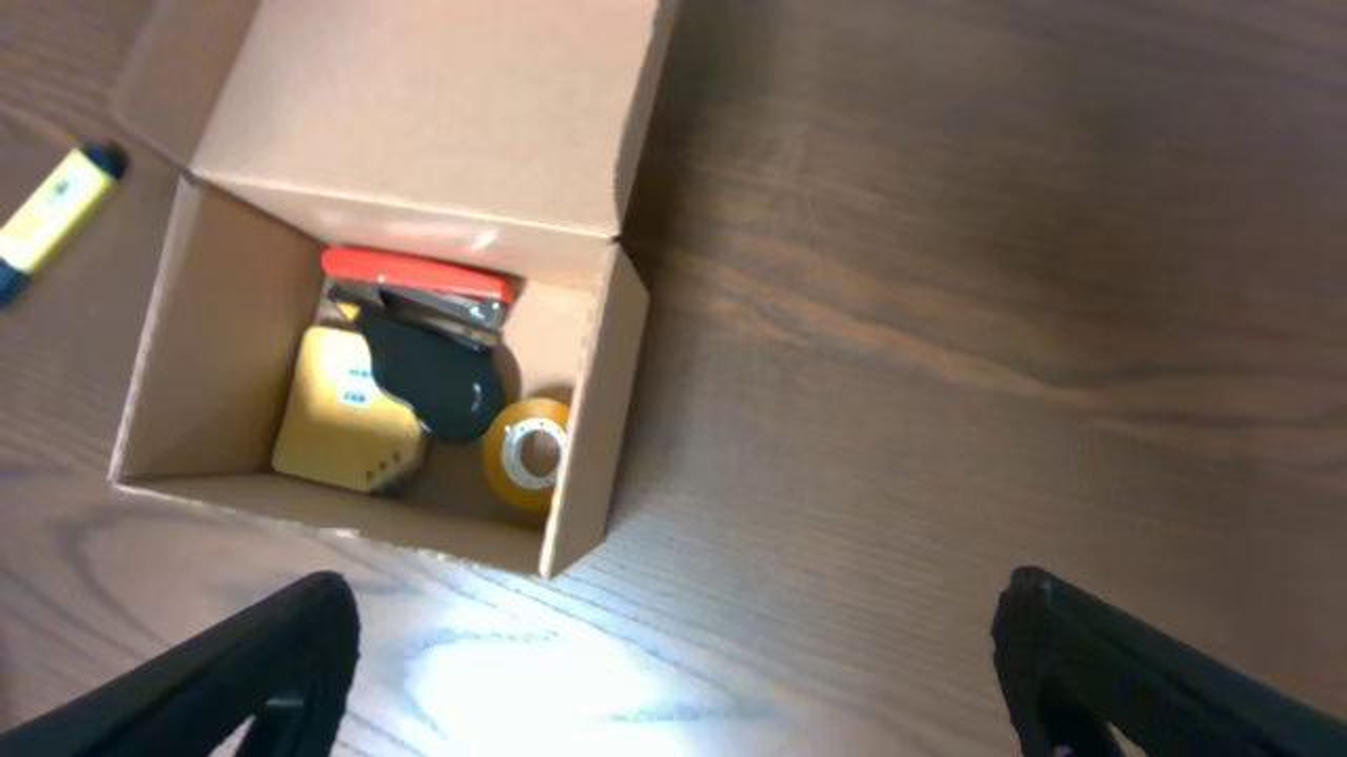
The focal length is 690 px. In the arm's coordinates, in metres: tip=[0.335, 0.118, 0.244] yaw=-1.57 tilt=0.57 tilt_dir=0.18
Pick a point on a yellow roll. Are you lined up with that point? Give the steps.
Yellow roll: pixel (535, 417)
Where the gripper would land: (724, 511)
Offset right in the image ~ -0.094 m
Offset up in the image ~ 0.046 m
Image right, in the arm's axes = (cos(yaw), sin(yaw)) = (cos(-1.57), sin(-1.57)) = (0.001, -1.000)
Image up, in the arm's axes = (-sin(yaw), cos(yaw)) = (1.000, 0.001)
Move = offset right * image right + offset up * image up = -0.094 * (0.001, -1.000) + 0.046 * (1.000, 0.001) = (0.046, 0.094) m
New position = tip + move = (0.335, 0.118) + (0.046, 0.094) = (0.381, 0.212) m
Distance to move = sqrt(0.046**2 + 0.094**2) = 0.105 m
Lined up (within 0.02 m)? 0.105 >= 0.02, so no
